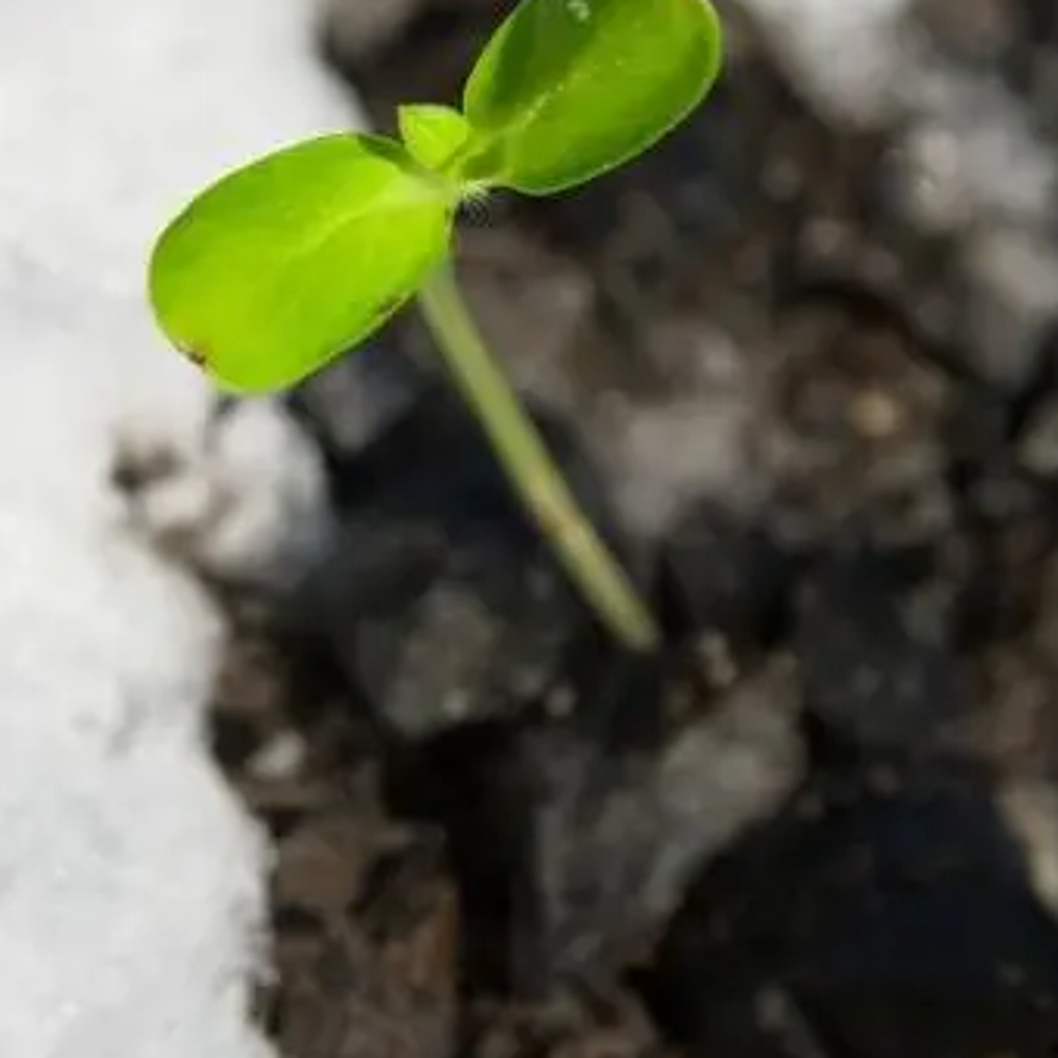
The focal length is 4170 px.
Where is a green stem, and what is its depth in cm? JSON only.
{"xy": [533, 465], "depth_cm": 35.8}
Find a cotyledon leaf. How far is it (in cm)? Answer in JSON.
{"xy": [297, 259], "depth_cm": 31.7}
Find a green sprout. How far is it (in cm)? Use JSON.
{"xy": [412, 191], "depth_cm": 31.9}
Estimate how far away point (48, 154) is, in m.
0.377
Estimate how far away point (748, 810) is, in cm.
37.6
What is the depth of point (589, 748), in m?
0.374
